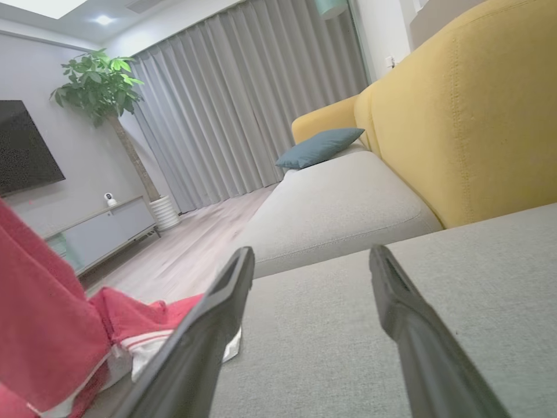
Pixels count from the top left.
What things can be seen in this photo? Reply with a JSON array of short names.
["sofa", "pillow", "curtains", "potted tree", "television", "cabinet", "red and white fabric", "gripper fingers"]
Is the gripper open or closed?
It's open
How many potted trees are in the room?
One
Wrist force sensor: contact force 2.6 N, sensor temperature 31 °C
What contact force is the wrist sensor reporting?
The wrist sensor reports a contact force of 2.6 N.
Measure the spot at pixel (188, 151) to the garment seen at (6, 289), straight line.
3.99 m
